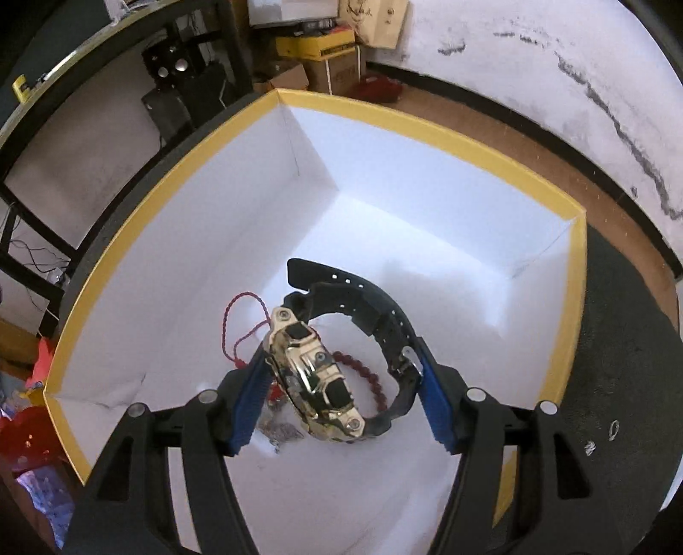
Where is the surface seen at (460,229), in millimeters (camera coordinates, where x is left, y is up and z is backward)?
(-91, 40, -186)

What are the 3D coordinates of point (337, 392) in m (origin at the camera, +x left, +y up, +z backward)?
(0.002, -0.037, -0.081)

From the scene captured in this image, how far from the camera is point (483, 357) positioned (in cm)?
17.3

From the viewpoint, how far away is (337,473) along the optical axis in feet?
0.489

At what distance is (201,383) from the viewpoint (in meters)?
0.179

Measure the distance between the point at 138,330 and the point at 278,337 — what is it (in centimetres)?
16.7

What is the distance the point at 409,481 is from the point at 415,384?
11.8cm

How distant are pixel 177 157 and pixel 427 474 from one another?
1.576 feet

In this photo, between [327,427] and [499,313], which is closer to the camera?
[327,427]

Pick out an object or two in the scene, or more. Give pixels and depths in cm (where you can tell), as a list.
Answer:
- small ring (614, 429)
- red cord necklace (239, 325)
- black strap (364, 307): 11.8 cm
- yellow-rimmed white box (427, 128): 13.1 cm
- silver pendant (280, 429): 16.4 cm
- dark red bead bracelet (367, 376)

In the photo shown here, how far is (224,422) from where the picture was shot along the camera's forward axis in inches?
2.58

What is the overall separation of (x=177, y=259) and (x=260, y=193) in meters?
0.096

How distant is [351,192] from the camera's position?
236 millimetres

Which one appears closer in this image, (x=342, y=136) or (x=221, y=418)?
(x=221, y=418)

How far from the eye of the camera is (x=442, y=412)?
7.3 cm

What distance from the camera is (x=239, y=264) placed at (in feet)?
0.719

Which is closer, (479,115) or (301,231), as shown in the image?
(301,231)

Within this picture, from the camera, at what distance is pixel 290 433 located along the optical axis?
0.534ft
